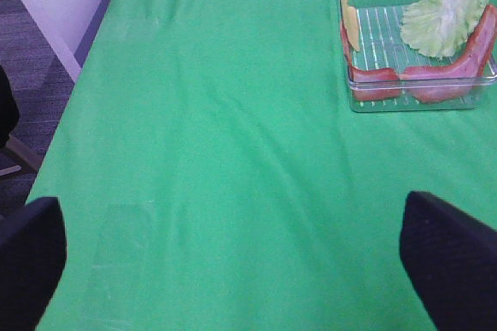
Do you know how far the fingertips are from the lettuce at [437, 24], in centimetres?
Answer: The lettuce at [437, 24] is 43.8 centimetres away.
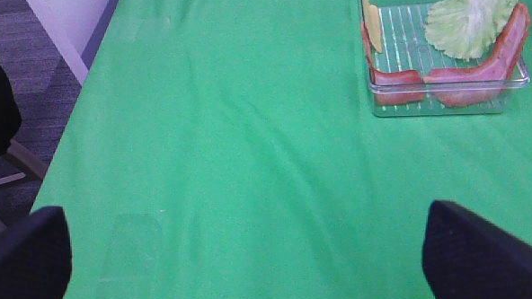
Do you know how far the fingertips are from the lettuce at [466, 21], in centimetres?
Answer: The lettuce at [466, 21] is 43.8 centimetres away.
